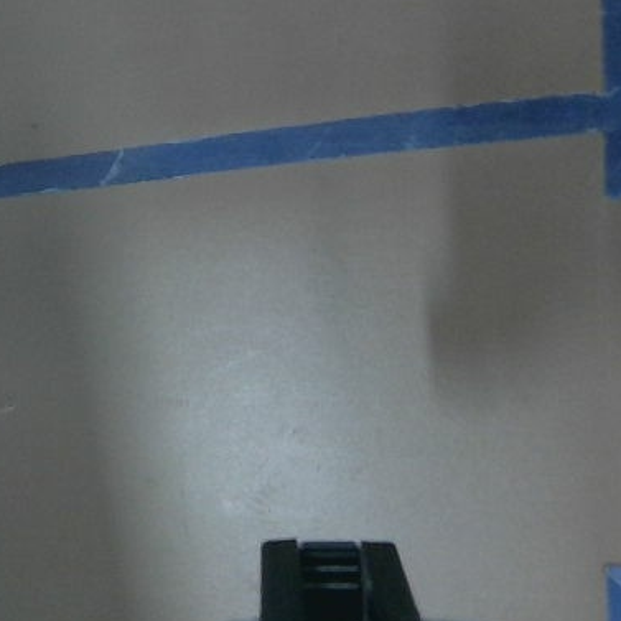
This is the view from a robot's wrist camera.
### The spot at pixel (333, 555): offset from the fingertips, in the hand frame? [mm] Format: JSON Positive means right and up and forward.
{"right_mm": 0, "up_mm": 11, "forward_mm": -7}

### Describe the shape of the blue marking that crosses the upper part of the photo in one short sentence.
It is a long, narrow, straight strip that slants slightly upward to the right.

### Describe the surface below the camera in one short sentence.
It is a plain, slightly shiny beige-brown surface marked with blue tape.

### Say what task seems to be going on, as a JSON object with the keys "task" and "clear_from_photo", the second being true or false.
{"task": "unknown; a gripper is over a mostly empty surface", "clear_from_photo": false}

